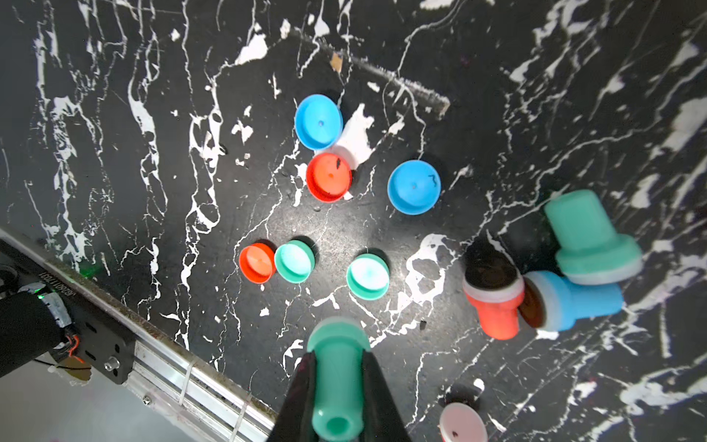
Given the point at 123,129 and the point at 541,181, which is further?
the point at 123,129

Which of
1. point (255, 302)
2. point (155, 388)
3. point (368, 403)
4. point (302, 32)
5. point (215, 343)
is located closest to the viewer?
point (368, 403)

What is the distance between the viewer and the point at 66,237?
237mm

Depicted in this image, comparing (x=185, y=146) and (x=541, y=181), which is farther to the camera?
(x=185, y=146)

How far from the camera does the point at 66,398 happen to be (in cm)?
32.3

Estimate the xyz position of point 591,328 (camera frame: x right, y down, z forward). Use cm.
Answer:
(13.1, 5.1, 13.0)

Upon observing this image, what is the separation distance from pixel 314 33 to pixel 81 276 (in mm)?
320

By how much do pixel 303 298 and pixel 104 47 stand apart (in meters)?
0.21

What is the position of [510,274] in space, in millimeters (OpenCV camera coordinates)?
(79, 22, 116)

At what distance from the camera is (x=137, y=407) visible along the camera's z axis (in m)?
0.28

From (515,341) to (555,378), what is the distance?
0.03 meters

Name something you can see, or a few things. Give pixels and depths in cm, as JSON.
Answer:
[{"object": "teal stamp", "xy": [337, 397], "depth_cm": 7.8}, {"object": "red cap", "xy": [256, 263], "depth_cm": 17.8}, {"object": "black marble table", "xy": [115, 114], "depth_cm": 18.0}]

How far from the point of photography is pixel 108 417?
30.2 centimetres

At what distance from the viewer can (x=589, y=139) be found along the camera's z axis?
0.361ft

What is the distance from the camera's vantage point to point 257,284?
186 millimetres

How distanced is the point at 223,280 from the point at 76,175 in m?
0.15

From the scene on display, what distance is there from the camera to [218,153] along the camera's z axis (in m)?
0.17

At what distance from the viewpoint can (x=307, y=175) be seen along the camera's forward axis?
0.14m
